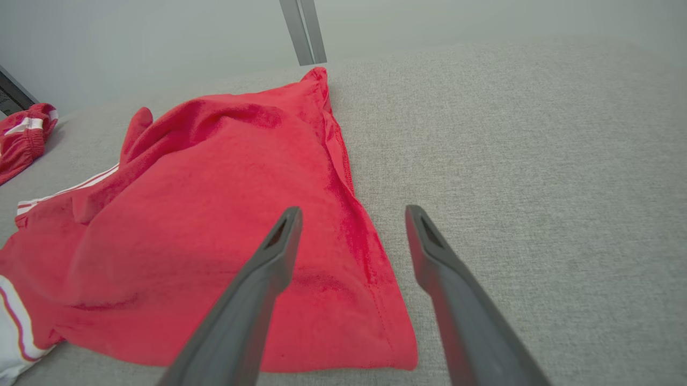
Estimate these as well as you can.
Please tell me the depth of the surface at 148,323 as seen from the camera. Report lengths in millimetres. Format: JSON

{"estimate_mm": 174}

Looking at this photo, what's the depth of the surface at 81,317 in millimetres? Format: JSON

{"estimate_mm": 183}

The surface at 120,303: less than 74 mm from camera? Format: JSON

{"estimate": false}

